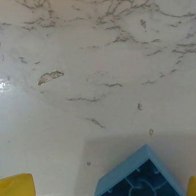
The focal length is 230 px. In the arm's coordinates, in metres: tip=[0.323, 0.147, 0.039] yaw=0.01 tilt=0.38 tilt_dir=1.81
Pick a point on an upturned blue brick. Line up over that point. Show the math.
Upturned blue brick: at (140, 195)
Where the gripper would land: (113, 176)
Offset right in the picture ~ 0.013 m
Offset up in the picture ~ -0.010 m
Picture right, in the arm's axes = (cos(yaw), sin(yaw)) = (cos(0.01), sin(0.01)) = (1.000, 0.010)
Picture up, in the arm's axes = (-sin(yaw), cos(yaw)) = (-0.010, 1.000)
Move = offset right * picture right + offset up * picture up = 0.013 * (1.000, 0.010) + (-0.010) * (-0.010, 1.000) = (0.013, -0.010) m
Target = tip + move = (0.323, 0.147) + (0.013, -0.010) = (0.336, 0.137) m
Length of the move = sqrt(0.013**2 + (-0.010)**2) = 0.016 m
Lined up already (within 0.02 m)? 0.016 < 0.02, so yes
